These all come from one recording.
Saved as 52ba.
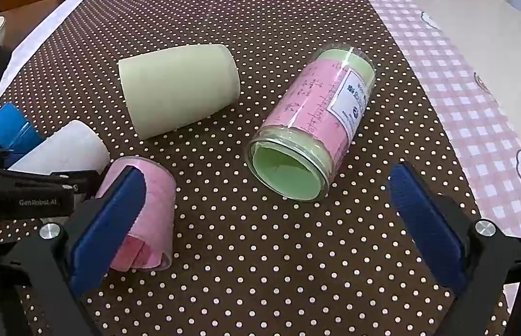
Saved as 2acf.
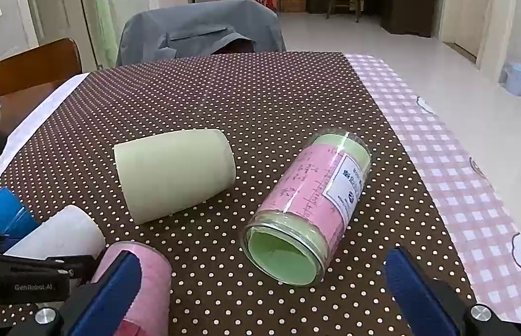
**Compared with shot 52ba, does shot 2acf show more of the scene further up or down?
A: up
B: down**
A

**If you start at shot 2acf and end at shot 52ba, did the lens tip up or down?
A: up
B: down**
B

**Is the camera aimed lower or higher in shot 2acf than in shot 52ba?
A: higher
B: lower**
A

